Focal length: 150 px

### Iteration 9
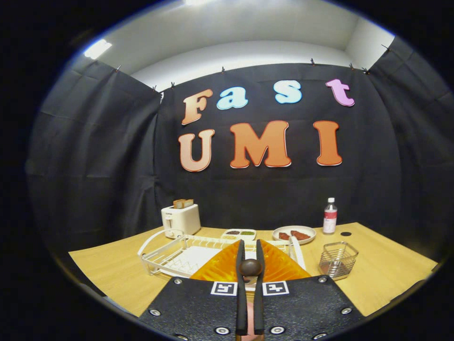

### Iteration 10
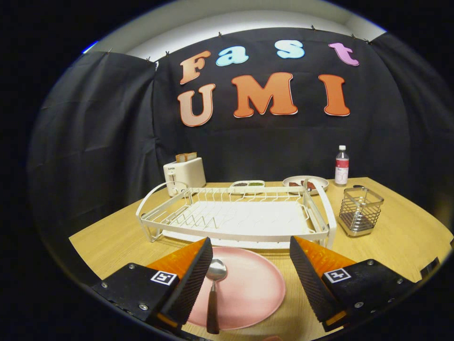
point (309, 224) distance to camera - 0.306 metres
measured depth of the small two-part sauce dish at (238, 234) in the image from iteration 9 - 0.665 metres
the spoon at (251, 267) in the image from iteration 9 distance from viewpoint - 0.080 metres
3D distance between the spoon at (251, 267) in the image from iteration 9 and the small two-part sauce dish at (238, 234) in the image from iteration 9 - 0.644 metres
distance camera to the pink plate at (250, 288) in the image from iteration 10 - 0.154 metres
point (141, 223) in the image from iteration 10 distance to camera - 0.298 metres
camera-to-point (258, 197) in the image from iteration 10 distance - 0.531 metres
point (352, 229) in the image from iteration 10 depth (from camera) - 0.216 metres
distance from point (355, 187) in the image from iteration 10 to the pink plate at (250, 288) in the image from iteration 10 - 0.325 metres
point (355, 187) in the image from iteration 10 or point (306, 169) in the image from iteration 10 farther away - Point (306, 169) in the image from iteration 10
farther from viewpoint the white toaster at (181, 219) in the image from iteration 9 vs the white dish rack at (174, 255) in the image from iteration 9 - The white toaster
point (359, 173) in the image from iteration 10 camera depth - 0.622 metres
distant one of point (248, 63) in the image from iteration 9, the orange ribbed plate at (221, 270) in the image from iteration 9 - Point (248, 63) in the image from iteration 9
